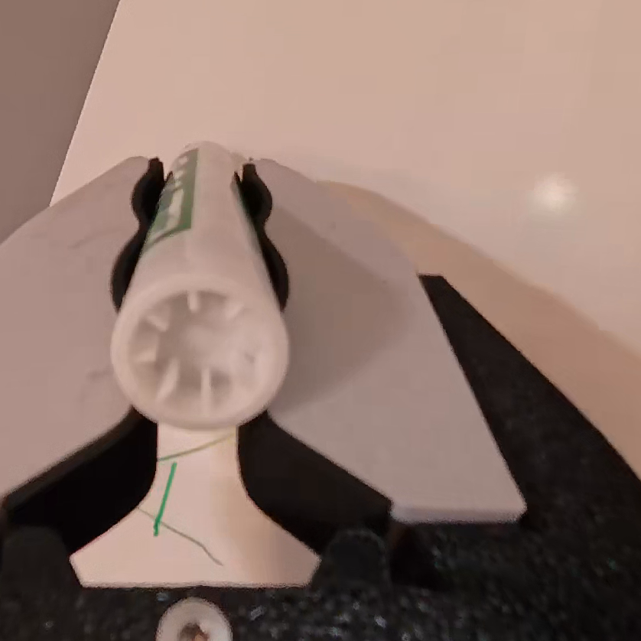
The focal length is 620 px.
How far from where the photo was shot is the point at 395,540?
2.74 inches

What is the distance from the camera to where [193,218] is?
0.079 m

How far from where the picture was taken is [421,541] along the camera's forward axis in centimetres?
6.8

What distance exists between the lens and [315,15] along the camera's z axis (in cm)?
17.1

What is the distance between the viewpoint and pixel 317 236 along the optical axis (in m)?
0.102

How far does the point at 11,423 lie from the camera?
6.8 centimetres
